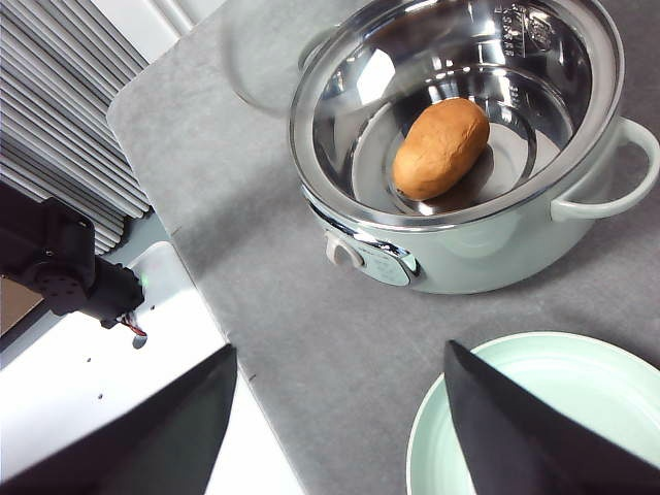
How far is the point at x=302, y=29 from me, looking through this camera? Don't use digits. -> sixty-five centimetres
How far is the point at x=625, y=276 from me, looking through this camera? Don't use digits. -> thirty-seven centimetres
How far is the point at x=157, y=260 from me, looking through this camera? Don't use digits. -> fifty-six centimetres
